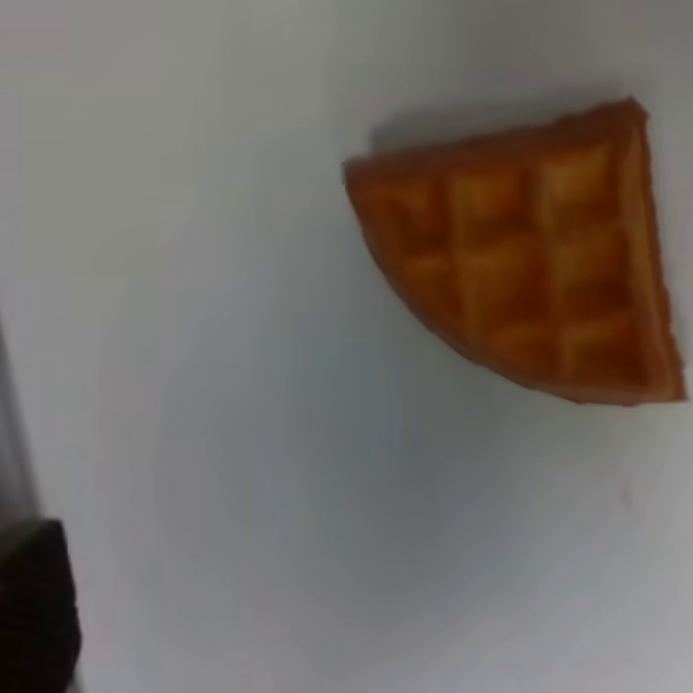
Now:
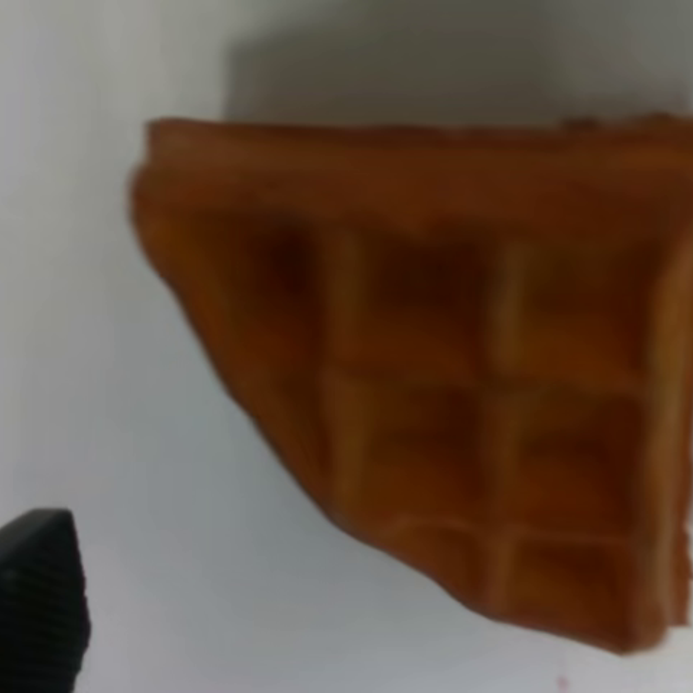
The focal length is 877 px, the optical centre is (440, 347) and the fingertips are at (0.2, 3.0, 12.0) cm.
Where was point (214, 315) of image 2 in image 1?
[392, 236]
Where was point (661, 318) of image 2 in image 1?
[623, 186]
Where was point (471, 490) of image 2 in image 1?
[540, 309]
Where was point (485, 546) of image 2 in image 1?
[553, 339]
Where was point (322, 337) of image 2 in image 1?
[451, 233]
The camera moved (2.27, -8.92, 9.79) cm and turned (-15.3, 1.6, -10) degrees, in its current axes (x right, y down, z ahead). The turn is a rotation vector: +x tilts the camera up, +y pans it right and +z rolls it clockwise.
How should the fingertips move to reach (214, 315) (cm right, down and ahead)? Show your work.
In image 1: (392, 236)
Lens distortion: small
Without the rotation = (392, 236) rotated by (15.3, -1.6, 10) degrees = (406, -25)
Parallax in y = -25 − 315 = -340 px
Pixels from centre = -25 − 347 = -372 px
Depth = (focal length × move down − pixels from centre × move ahead) / parallax = (877 × (-8.92) − (-372) × 9.79) / (-340) = (-7822.84 − (-3641.88)) / (-340) = -4180.96 / (-340) = 12.3 cm
Right of the camera = (x − centre x) × depth / focal length = (214 − 440) × 12.3 / 877 = -3.2 cm
Down from the camera = (y − centre y) × depth / focal length = (315 − 347) × 12.3 / 877 = -0.4 cm
From the fingertips = (right, down, depth) − fingertips = (-3.2, -0.4, 12.3) − (0.2, 3.0, 12.0) = (-3.4, -3.4, 0.3) cm
Between the fingers? no
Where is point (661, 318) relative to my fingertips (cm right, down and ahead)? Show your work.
In image 1: (623, 186)
Lens distortion: small
Without the rotation = (623, 186) rotated by (15.3, -1.6, 10) degrees = (661, -35)
Parallax in y = -35 − 318 = -353 px
Pixels from centre = -35 − 347 = -382 px
Depth = (focal length × move down − pixels from centre × move ahead) / parallax = (877 × (-8.92) − (-382) × 9.79) / (-353) = (-7822.84 − (-3739.78)) / (-353) = -4083.06 / (-353) = 11.6 cm
Right of the camera = (x − centre x) × depth / focal length = (661 − 440) × 11.6 / 877 = 2.9 cm
Down from the camera = (y − centre y) × depth / focal length = (318 − 347) × 11.6 / 877 = -0.4 cm
From the fingertips = (right, down, depth) − fingertips = (2.9, -0.4, 11.6) − (0.2, 3.0, 12.0) = (2.7, -3.4, -0.4) cm
Between the fingers? no
